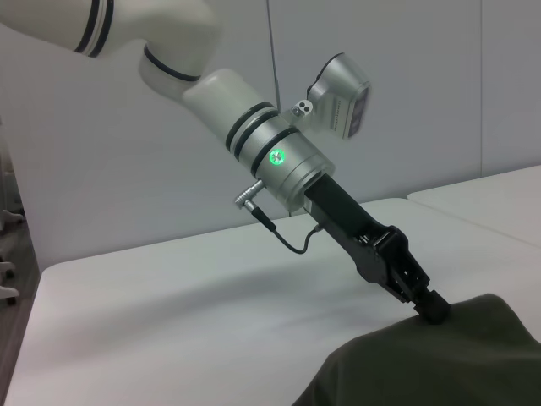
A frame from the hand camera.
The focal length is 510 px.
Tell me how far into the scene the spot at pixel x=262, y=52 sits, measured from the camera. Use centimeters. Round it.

Approximately 80 cm

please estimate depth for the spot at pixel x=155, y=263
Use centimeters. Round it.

Approximately 72 cm

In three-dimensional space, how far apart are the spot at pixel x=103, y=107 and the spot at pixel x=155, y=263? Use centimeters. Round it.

Approximately 24 cm

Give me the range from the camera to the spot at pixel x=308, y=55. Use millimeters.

Approximately 819 mm

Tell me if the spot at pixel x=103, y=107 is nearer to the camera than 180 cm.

Yes

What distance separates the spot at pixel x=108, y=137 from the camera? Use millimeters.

Approximately 752 mm

